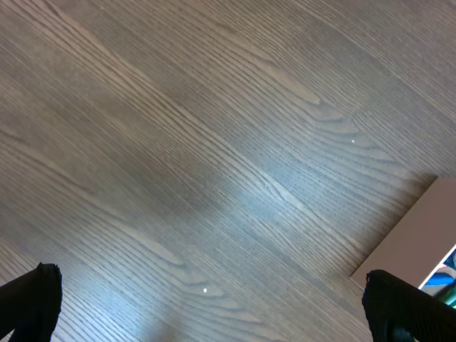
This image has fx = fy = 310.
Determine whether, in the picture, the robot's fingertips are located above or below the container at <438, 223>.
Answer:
below
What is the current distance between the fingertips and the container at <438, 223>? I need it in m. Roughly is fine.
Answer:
0.37
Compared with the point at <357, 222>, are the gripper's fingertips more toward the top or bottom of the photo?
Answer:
bottom
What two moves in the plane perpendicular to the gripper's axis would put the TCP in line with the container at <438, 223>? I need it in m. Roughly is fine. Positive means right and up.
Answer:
(0.26, -0.14)
